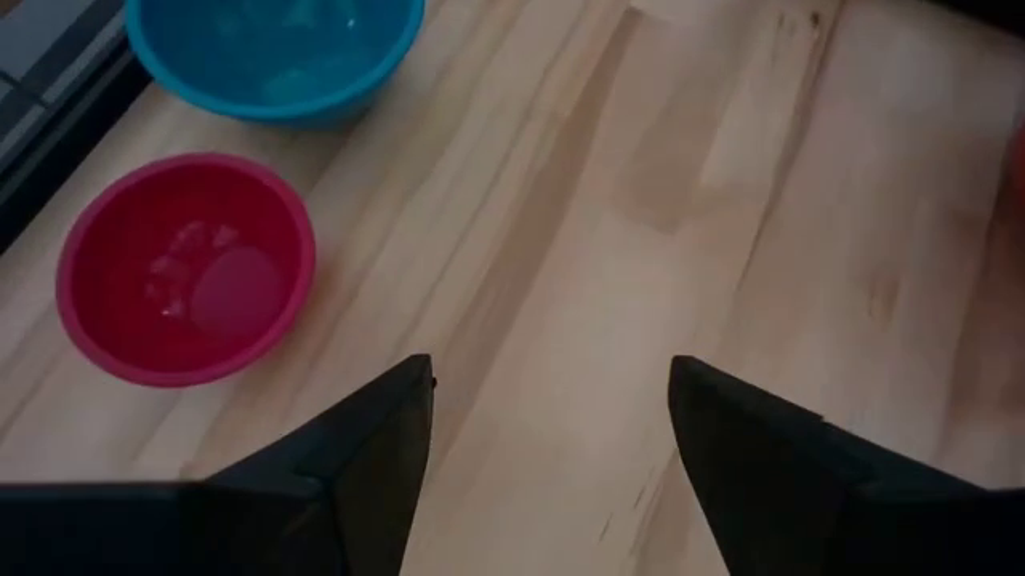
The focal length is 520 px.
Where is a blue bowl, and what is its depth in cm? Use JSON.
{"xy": [285, 63], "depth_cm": 33.1}
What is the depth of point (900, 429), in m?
0.293
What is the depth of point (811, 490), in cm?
6.5
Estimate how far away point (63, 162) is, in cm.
30.6
